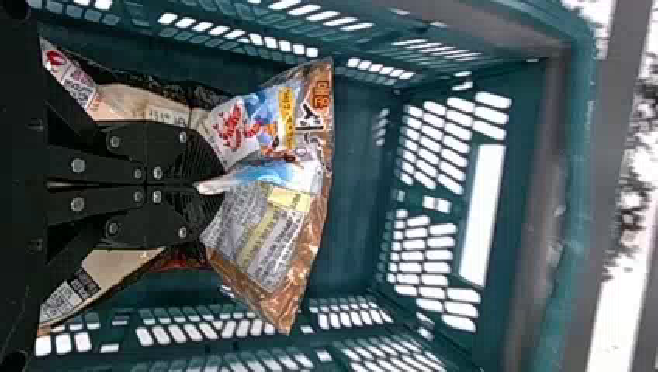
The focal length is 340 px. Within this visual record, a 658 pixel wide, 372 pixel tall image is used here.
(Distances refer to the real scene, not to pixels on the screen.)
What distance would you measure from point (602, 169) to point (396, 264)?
75.75 inches

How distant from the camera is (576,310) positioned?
173.1 centimetres

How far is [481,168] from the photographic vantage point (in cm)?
21.1

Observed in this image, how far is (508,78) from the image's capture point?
0.198 metres

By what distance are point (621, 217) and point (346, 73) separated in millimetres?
2192

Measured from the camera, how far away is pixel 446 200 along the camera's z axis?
23.7 centimetres

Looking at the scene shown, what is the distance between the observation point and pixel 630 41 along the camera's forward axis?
163.7 centimetres

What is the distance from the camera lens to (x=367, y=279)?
12.12 inches

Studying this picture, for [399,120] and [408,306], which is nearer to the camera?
[408,306]

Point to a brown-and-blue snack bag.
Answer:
(267, 239)

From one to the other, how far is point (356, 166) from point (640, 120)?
218.5 cm

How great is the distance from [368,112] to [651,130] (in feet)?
7.458

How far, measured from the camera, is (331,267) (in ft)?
0.979

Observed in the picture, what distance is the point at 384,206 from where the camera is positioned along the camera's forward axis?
11.85 inches

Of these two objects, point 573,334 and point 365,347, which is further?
point 573,334

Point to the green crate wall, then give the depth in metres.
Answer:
[357, 192], 0.300 metres

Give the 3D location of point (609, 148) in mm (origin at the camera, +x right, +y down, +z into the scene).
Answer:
(1408, -184, 1676)

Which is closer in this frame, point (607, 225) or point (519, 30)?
point (519, 30)

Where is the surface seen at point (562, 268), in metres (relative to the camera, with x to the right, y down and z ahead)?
(0.112, 0.041, 0.160)
